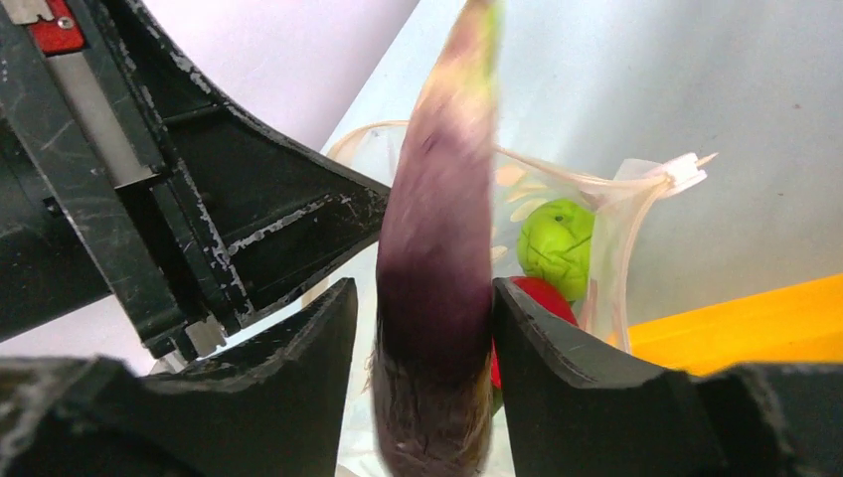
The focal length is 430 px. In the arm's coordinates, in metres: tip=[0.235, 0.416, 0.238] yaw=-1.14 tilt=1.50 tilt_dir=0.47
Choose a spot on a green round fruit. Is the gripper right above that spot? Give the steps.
Green round fruit: at (554, 238)
Going straight down, the gripper lands at: (585, 412)
Offset right in the image ~ 0.020 m, after correcting for the viewing angle (in raw pixels, the point is left of the landing spot)
Offset up in the image ~ 0.087 m
Image right, in the arm's axes = (cos(yaw), sin(yaw)) = (cos(-1.14), sin(-1.14)) = (0.418, -0.909)
Image up, in the arm's axes = (-sin(yaw), cos(yaw)) = (0.909, 0.418)
Move = offset right * image right + offset up * image up = 0.020 * (0.418, -0.909) + 0.087 * (0.909, 0.418) = (0.087, 0.018) m
New position = tip + move = (0.235, 0.416) + (0.087, 0.018) = (0.322, 0.434) m
Distance to move = sqrt(0.087**2 + 0.018**2) = 0.089 m
Lined up (within 0.02 m)? 0.089 >= 0.02, so no
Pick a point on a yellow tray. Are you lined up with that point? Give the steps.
Yellow tray: at (779, 325)
Going straight down, the gripper lands at: (585, 412)
Offset right in the image ~ 0.122 m
Offset up in the image ~ 0.026 m
Image right, in the arm's axes = (cos(yaw), sin(yaw)) = (cos(-1.14), sin(-1.14)) = (0.418, -0.909)
Image up, in the arm's axes = (-sin(yaw), cos(yaw)) = (0.909, 0.418)
Move = offset right * image right + offset up * image up = 0.122 * (0.418, -0.909) + 0.026 * (0.909, 0.418) = (0.075, -0.100) m
New position = tip + move = (0.235, 0.416) + (0.075, -0.100) = (0.310, 0.316) m
Distance to move = sqrt(0.075**2 + (-0.100)**2) = 0.125 m
Lined up (within 0.02 m)? 0.125 >= 0.02, so no
